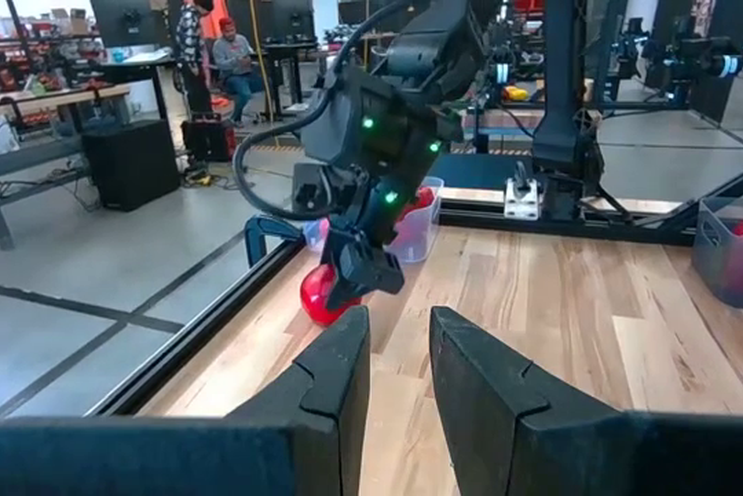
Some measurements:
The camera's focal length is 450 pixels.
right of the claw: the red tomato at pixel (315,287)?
no
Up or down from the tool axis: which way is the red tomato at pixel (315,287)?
Go down.
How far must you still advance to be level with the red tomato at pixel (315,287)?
Close to 33.9 cm.
